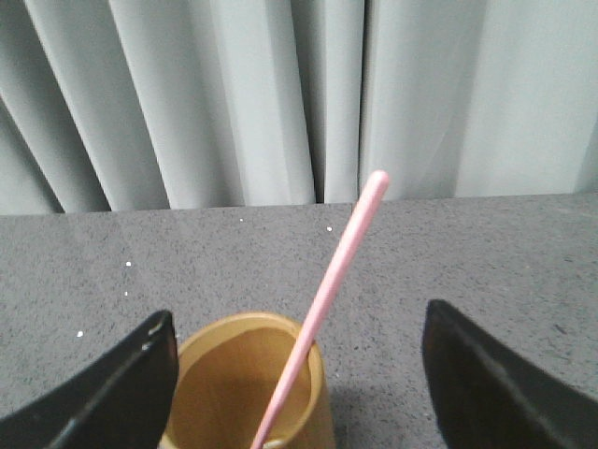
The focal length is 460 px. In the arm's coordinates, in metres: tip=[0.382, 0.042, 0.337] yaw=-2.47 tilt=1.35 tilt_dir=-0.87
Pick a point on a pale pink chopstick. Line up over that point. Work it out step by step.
Pale pink chopstick: at (377, 184)
Spot straight below the gripper: below the picture
Gap right in the picture ≈ 0.030 m
Gap up in the picture ≈ 0.092 m
Picture right, in the arm's axes = (cos(yaw), sin(yaw)) = (cos(-2.47), sin(-2.47)) = (-0.783, -0.622)
Picture up, in the arm's axes = (-sin(yaw), cos(yaw)) = (0.622, -0.783)
Move = gap right * picture right + gap up * picture up = 0.030 * (-0.783, -0.622) + 0.092 * (0.622, -0.783) = (0.034, -0.091) m
Target = tip + move = (0.382, 0.042) + (0.034, -0.091) = (0.416, -0.049) m
Length of the move = sqrt(0.034^2 + (-0.091)^2) = 0.097 m
Already lined up (within 0.02 m)? 0.097 >= 0.02, so no
